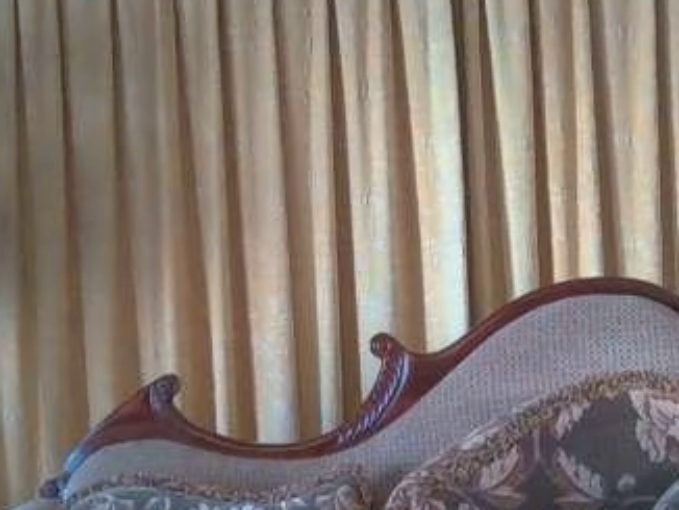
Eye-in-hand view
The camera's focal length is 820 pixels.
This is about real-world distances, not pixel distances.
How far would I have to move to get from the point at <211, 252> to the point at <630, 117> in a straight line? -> about 1.36 m
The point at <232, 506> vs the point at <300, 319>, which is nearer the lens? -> the point at <232, 506>
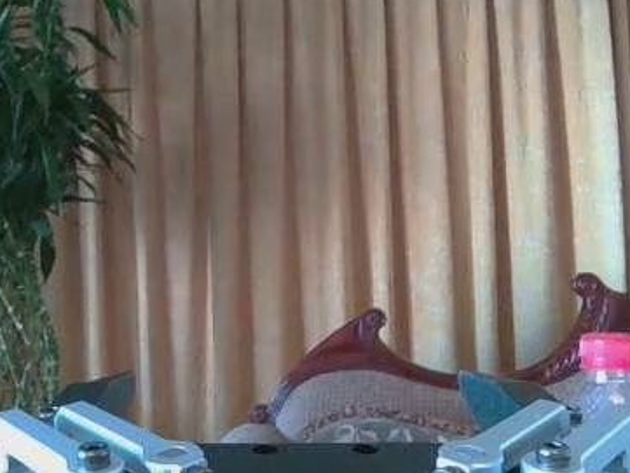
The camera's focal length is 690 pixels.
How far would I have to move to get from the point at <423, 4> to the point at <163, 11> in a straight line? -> about 0.95 m
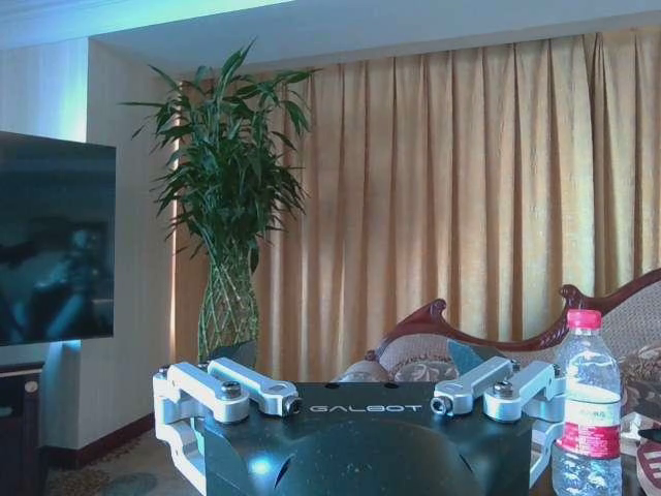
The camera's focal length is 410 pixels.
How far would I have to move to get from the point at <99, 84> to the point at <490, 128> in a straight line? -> about 2.24 m
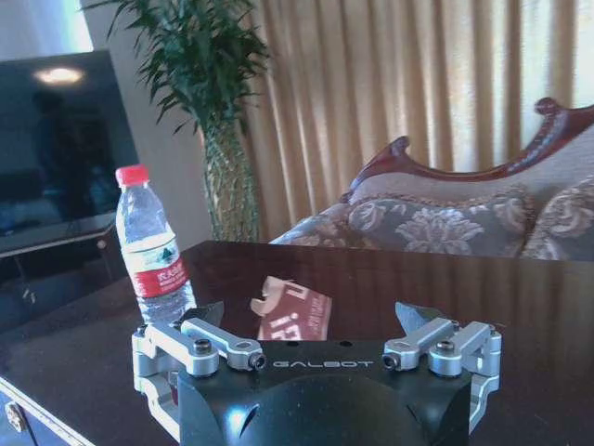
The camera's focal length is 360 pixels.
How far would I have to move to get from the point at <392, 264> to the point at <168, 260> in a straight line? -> about 0.32 m
